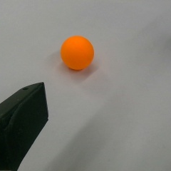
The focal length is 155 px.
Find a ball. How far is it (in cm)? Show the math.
Position in the image: (78, 52)
Opposite edges: (77, 35), (77, 70)
Size in pixels = 70 - 35 = 35 px
Physical size ≈ 4.0 cm
Depth = focal length * physical size / size in pixels = 155 * 4.0 / 35 = 17.7 cm
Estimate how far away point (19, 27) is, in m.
0.229
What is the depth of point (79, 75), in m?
0.194
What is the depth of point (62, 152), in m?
0.138
